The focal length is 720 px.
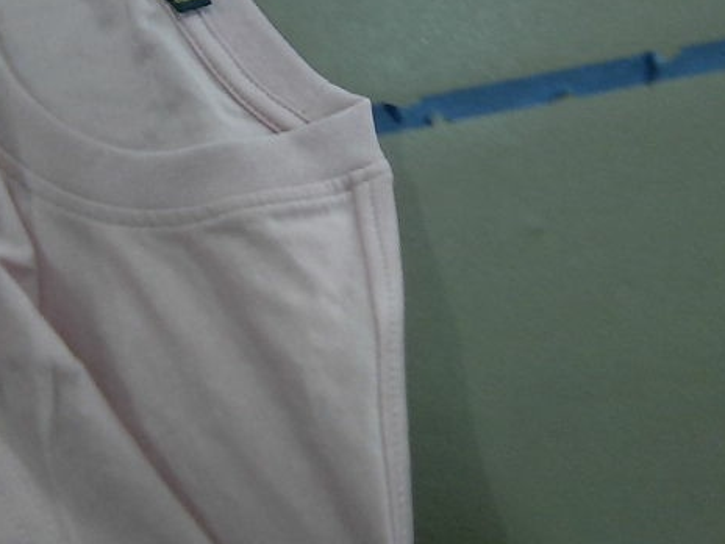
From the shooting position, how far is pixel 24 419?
180 mm

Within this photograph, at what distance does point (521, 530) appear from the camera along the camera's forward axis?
186 mm

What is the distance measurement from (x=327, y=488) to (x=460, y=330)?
2.16 inches

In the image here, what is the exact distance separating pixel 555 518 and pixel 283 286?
0.09 metres

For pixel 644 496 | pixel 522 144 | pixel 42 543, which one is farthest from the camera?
pixel 522 144

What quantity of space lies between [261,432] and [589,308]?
3.77 inches

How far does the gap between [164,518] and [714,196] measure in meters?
0.17

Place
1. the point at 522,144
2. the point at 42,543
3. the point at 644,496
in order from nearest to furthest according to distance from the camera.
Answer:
the point at 42,543, the point at 644,496, the point at 522,144

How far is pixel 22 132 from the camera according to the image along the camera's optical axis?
20.7 cm

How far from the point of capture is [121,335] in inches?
7.32

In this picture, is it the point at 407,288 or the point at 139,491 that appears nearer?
the point at 139,491

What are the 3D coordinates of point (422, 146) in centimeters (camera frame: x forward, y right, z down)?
(21.1, 1.8, -3.7)

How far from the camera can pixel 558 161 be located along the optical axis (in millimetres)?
213

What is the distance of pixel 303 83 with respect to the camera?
21.2 cm

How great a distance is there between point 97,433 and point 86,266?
4.5 centimetres

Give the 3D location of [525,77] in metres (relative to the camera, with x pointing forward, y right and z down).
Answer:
(0.219, 0.049, -0.059)

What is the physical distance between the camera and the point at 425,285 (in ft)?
0.65

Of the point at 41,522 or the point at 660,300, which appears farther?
the point at 660,300

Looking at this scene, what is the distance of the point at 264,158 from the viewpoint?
0.20 meters

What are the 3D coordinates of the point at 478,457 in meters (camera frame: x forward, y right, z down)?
(0.189, 0.030, 0.047)

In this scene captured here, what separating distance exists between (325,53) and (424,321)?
0.09m

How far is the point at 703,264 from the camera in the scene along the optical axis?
0.21 metres

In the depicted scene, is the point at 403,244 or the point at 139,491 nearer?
the point at 139,491
